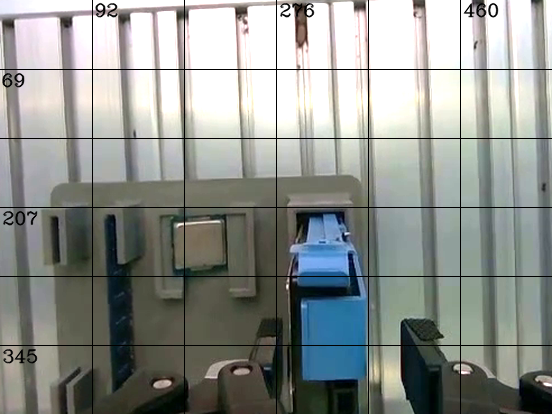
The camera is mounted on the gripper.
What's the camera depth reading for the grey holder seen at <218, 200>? 11.5 inches.
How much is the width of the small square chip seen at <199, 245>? 1.3 inches.
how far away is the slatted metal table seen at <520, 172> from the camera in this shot 11.9 inches.
